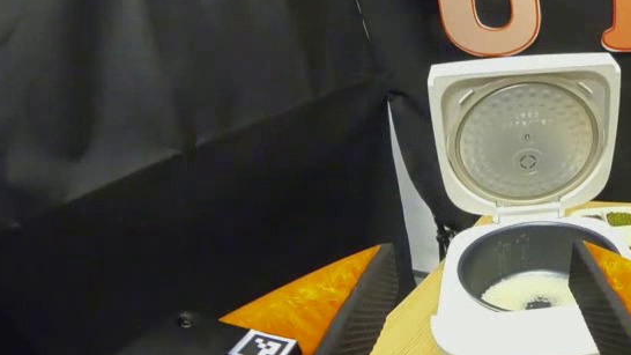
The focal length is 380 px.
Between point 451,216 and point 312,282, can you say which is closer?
point 312,282

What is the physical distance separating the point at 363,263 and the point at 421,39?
3.246 ft

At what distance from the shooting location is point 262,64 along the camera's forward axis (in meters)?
0.773

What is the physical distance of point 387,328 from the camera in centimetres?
55.3

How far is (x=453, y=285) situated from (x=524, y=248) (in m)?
0.170

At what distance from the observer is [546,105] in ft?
1.190

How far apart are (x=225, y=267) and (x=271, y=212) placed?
7.03 inches

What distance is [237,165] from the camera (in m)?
0.752

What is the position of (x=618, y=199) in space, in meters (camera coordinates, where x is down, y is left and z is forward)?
(0.097, -0.682, 0.648)

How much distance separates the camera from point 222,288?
0.754m

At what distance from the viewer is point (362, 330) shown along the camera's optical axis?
0.116 metres

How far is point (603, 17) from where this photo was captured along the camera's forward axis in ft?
1.612

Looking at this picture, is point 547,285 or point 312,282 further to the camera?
point 547,285

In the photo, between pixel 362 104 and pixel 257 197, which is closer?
pixel 257 197

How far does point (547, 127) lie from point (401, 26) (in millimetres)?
728

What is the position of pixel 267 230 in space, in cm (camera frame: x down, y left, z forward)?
(13.6, 11.4, 83.2)

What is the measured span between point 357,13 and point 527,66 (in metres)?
0.795

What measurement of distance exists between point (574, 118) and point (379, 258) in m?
0.372

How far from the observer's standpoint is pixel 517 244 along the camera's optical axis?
0.480 metres

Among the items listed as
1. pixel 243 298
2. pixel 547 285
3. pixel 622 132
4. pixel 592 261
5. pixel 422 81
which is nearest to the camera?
pixel 592 261

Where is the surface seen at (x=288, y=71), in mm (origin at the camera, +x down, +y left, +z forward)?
(-268, 73, 828)

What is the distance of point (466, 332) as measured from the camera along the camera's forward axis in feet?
0.947

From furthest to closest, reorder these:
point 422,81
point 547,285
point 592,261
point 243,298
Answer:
1. point 422,81
2. point 243,298
3. point 547,285
4. point 592,261
